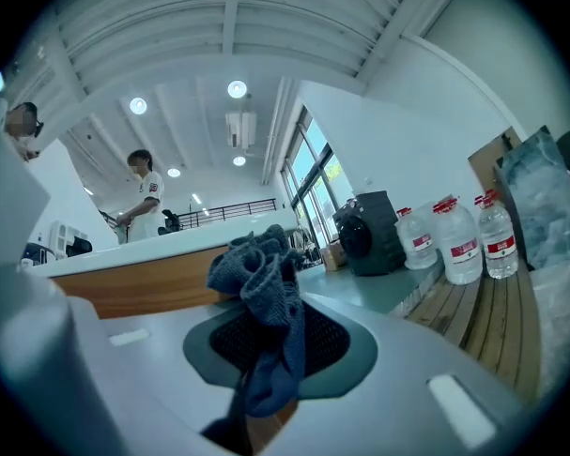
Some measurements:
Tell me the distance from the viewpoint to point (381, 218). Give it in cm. 131.4 centimeters
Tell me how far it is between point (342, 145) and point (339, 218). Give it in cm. 164.6 centimeters
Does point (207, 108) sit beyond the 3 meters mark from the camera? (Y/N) Y
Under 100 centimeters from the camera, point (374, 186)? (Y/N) N
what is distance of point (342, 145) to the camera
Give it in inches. 93.0 inches
